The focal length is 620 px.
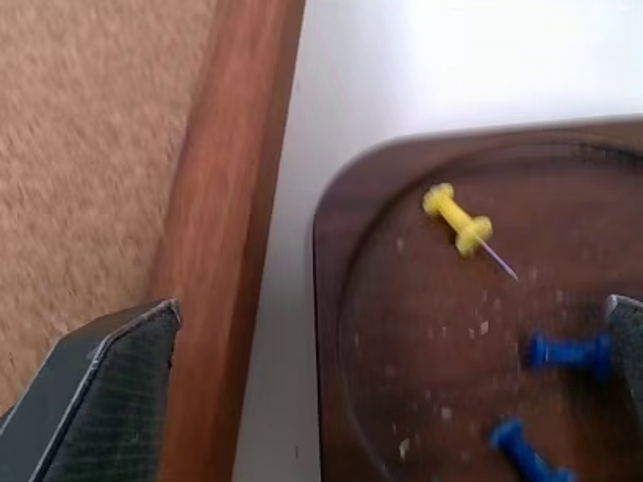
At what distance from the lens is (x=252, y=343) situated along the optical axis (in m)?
0.122

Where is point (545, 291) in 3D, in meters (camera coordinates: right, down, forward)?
(0.045, 0.010, 0.123)

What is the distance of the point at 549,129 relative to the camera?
5.79 inches

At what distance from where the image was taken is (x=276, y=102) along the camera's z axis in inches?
5.72

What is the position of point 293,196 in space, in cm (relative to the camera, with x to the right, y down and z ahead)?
(-0.6, -1.0, 14.0)

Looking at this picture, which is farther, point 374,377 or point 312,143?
point 312,143

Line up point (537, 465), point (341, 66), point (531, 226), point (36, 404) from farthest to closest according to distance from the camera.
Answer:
point (341, 66)
point (531, 226)
point (537, 465)
point (36, 404)

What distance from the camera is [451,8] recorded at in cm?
17.5

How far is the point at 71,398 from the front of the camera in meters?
0.065

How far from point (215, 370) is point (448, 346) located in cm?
4.4

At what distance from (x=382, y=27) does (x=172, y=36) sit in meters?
0.056

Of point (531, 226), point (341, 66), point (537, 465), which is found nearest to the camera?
point (537, 465)

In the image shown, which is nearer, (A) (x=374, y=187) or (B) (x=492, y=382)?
(B) (x=492, y=382)

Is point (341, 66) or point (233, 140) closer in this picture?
point (233, 140)

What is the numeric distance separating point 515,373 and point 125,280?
77 mm

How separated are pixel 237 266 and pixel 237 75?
4.9cm

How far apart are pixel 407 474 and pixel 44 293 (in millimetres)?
77

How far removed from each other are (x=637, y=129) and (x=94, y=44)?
0.438ft

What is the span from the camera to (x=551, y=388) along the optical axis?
112 millimetres

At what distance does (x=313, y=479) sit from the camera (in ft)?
0.359

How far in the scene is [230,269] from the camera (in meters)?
0.118

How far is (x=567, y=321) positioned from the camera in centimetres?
12.0

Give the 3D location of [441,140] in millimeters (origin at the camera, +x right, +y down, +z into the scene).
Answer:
(27, -23, 144)
